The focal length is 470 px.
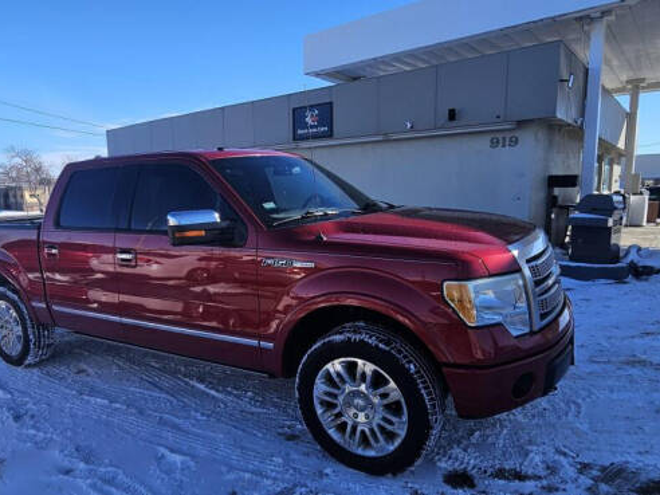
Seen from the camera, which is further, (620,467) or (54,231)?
(54,231)

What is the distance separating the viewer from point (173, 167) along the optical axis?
3.50 metres

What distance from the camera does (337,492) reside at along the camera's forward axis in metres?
2.56

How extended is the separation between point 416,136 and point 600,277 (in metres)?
4.81

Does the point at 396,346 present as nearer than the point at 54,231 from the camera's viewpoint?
Yes

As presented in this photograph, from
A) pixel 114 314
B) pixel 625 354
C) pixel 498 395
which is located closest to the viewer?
pixel 498 395

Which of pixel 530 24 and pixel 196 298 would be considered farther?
pixel 530 24

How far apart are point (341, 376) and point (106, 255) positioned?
213 centimetres

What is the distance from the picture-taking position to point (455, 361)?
2.44 meters

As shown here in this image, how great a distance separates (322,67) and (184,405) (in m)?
12.5

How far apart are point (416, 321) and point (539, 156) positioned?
8.09 m

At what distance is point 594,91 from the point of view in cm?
969

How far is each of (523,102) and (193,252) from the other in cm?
790

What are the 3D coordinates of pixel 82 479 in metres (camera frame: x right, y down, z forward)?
(-1.42, 1.33, 2.66)

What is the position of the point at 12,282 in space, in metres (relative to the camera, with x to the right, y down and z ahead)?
(-3.01, 0.33, 4.36)

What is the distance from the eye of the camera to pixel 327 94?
12.0 metres

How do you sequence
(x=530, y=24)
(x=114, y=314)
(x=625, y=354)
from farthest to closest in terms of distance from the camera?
(x=530, y=24)
(x=625, y=354)
(x=114, y=314)

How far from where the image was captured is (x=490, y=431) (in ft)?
10.4

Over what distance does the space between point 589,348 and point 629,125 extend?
15.8 metres

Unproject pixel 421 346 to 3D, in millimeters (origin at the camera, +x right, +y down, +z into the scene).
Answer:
(496, 541, 2616)

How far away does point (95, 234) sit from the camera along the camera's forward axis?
373 cm

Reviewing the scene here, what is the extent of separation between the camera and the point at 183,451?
9.66 ft

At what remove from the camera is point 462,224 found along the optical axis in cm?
300
